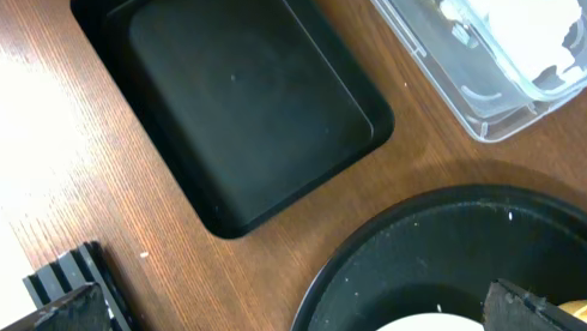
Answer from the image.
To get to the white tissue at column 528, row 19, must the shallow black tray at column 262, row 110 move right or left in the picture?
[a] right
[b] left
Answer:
[a] right
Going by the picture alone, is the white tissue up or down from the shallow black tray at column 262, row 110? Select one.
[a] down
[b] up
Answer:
[b] up
